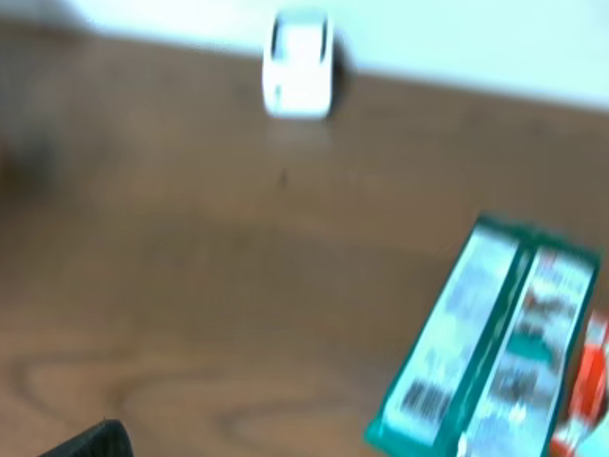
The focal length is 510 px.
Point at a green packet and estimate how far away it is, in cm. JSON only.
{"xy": [462, 424], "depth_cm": 41.8}
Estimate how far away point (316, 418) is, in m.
0.423
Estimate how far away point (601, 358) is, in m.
0.465
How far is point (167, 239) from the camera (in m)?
0.544
